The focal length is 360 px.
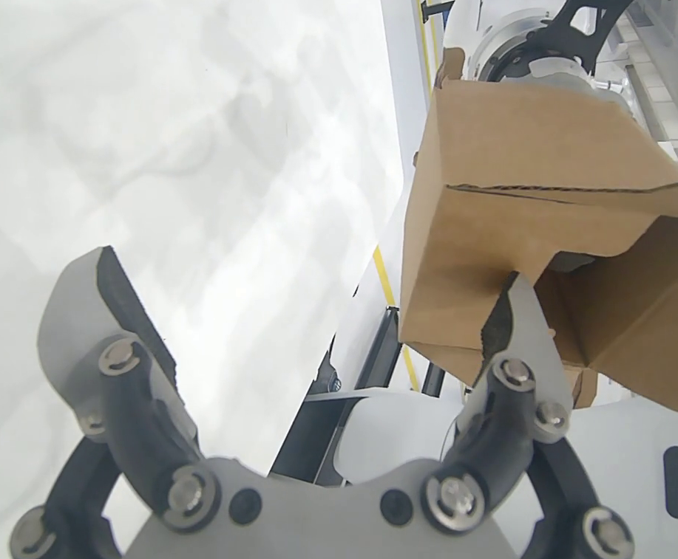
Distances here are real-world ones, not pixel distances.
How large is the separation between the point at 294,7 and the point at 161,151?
0.239 meters

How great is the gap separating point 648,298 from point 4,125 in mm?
288

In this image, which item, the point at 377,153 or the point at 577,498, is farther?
the point at 377,153

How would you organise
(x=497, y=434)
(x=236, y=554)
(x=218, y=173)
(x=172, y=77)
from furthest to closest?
(x=218, y=173)
(x=172, y=77)
(x=497, y=434)
(x=236, y=554)

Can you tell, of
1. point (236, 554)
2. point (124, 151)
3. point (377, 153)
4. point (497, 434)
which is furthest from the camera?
point (377, 153)

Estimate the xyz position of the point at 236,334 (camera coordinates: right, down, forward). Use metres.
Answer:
(-0.099, 0.053, 0.342)

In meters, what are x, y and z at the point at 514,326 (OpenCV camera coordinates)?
(0.049, 0.013, 0.101)

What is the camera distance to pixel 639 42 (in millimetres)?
4930

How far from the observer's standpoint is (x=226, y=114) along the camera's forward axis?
290 millimetres

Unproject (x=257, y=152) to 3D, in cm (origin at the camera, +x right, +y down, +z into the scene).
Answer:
(-7.9, -12.3, 33.3)

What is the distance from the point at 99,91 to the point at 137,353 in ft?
0.653

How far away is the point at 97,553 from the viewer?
0.066 meters

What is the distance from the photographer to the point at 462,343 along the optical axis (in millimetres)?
156

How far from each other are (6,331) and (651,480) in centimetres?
54.3

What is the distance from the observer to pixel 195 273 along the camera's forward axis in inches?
11.25

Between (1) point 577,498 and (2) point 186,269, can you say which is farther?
(2) point 186,269

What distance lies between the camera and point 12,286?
0.565 ft

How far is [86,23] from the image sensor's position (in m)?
0.182

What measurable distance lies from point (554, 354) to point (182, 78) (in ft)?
0.931

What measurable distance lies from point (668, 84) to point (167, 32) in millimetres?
6988

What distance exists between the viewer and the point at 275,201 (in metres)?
0.370

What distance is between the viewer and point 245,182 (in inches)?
12.76

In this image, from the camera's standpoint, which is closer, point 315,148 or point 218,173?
point 218,173
